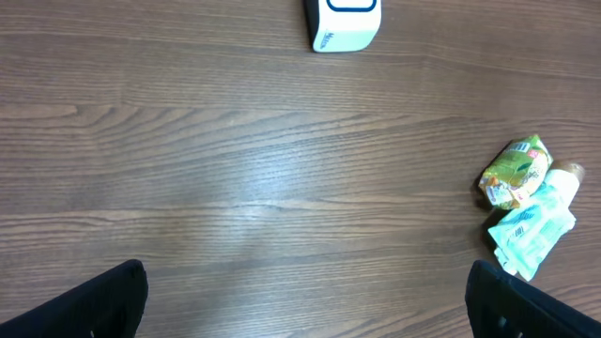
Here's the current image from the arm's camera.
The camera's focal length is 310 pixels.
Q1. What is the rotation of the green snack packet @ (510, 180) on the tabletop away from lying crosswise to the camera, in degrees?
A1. ~41 deg

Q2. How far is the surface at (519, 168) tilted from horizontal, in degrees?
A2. ~54 deg

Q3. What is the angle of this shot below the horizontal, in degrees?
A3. ~73 deg

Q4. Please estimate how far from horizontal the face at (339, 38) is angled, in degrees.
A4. ~83 deg

